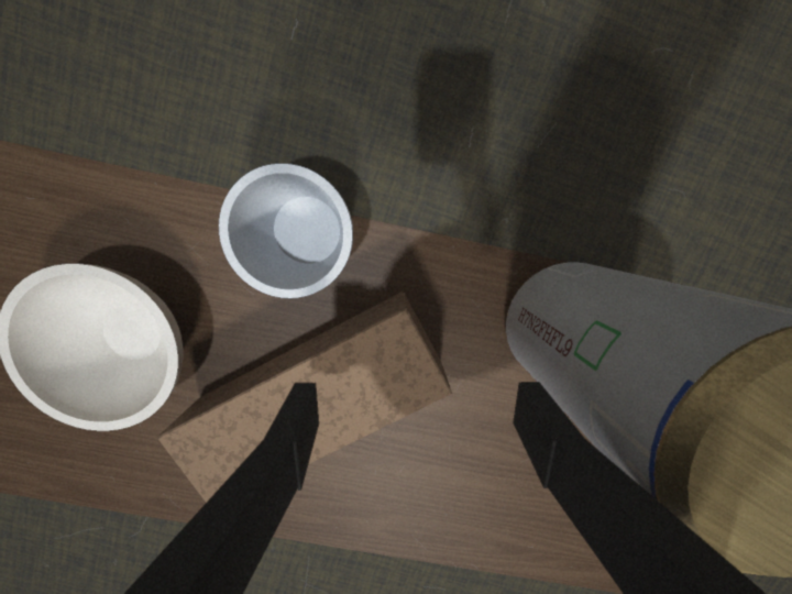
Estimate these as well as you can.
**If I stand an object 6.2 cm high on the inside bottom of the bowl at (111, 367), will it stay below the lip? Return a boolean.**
False

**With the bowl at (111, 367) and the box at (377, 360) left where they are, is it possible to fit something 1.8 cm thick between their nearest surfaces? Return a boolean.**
False

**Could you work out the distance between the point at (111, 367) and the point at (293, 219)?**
12.8 cm.

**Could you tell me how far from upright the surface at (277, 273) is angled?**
10 degrees.

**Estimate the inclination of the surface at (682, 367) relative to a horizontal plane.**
90 degrees.

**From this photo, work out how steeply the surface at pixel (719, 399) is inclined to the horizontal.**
44 degrees.

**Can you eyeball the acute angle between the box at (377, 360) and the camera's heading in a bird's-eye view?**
65 degrees.

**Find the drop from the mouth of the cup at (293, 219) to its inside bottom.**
3.7 cm.

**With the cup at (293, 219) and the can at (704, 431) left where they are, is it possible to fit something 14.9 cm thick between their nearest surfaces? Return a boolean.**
False

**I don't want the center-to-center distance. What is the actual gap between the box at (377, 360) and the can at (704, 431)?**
3.8 cm.

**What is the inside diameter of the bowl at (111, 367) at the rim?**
7.2 cm.

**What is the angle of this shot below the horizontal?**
78 degrees.

